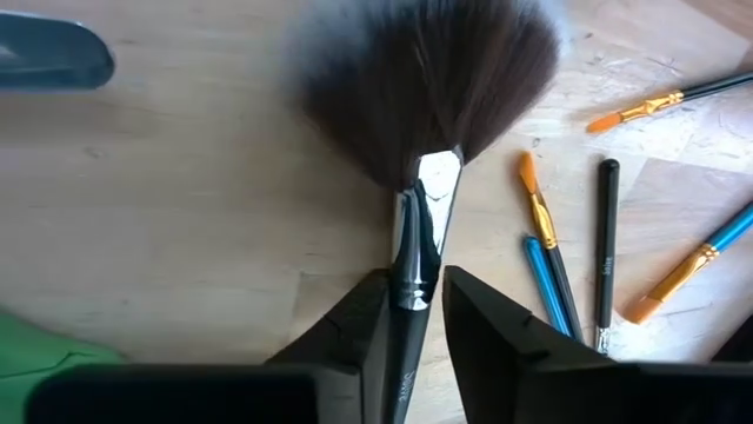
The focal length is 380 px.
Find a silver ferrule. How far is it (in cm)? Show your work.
Position in the image: (425, 201)
Endpoints: (402, 308), (435, 153)
Size in pixels = √((435 - 402)² + (308 - 153)²) = 158 px
Actual size ≈ 3.9 cm
Depth = focal length × actual size / size in pixels = 380 × 3.9 / 158 = 9.4 cm
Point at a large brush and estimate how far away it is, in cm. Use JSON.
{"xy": [427, 71], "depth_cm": 7.8}
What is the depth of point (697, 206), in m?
0.170
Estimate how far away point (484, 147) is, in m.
0.098
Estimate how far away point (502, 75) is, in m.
0.086
